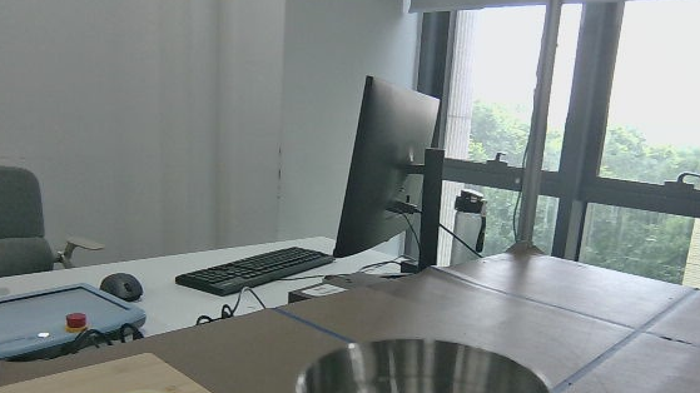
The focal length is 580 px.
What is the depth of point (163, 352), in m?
0.666
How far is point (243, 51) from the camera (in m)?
2.448
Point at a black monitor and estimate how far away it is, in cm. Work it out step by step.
Pixel: (397, 115)
Edges: (373, 246), (403, 88)
Size in the image = sqrt((403 - 373)^2 + (246 - 88)^2) = 161 px
Actual size ≈ 31.0 cm
Depth = focal length * actual size / size in the image = 580 * 31.0 / 161 = 111.7 cm
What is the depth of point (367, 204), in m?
1.086
